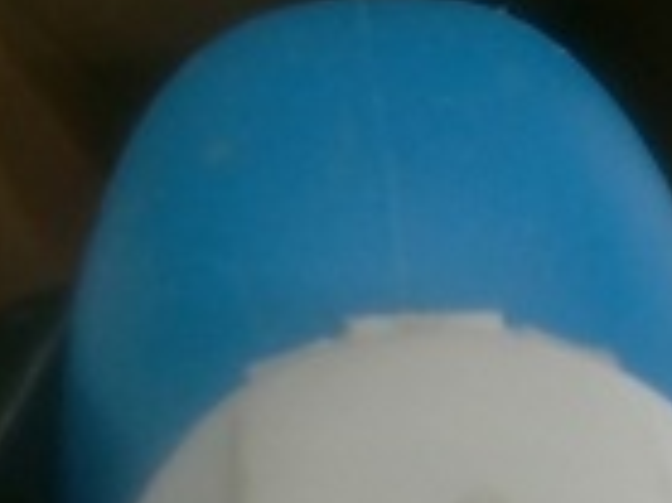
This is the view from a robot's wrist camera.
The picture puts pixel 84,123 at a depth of 0.182 m.
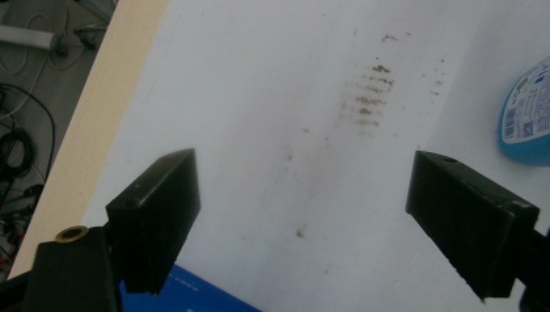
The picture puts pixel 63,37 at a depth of 1.262 m.
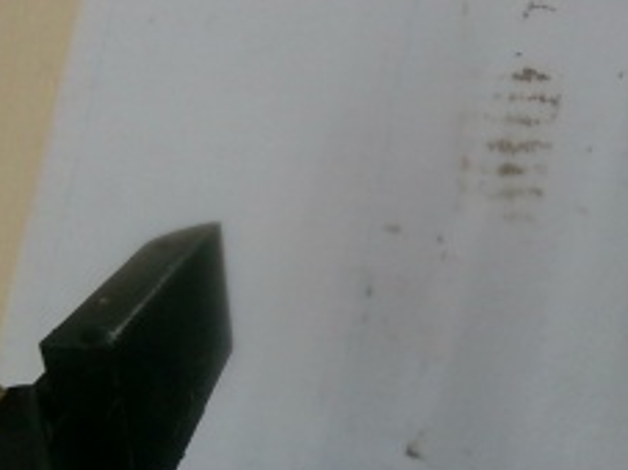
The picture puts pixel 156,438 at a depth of 0.081 m.
